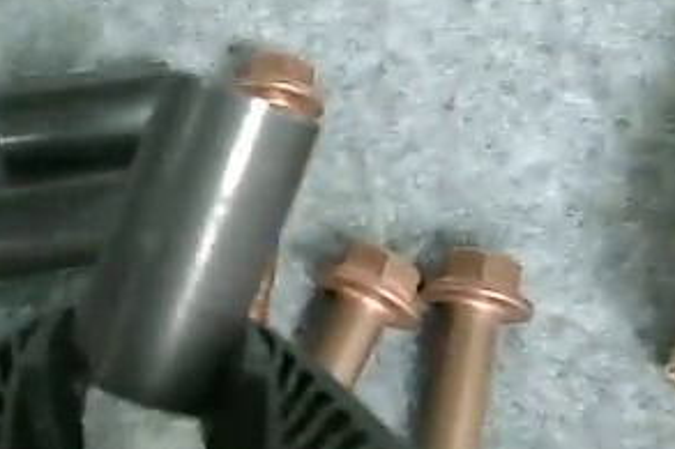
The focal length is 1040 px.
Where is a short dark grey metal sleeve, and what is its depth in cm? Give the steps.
Location: (220, 164)
Endpoints: (130, 399), (249, 95)
Apparent size = √((249 - 130)² + (399 - 95)²) = 326 px
True size ≈ 3.8 cm
Depth = focal length · true size / apparent size = 1040 · 3.8 / 326 = 12.1 cm
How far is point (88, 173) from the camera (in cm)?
19.2
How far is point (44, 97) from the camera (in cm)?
19.2
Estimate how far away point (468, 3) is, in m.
0.22
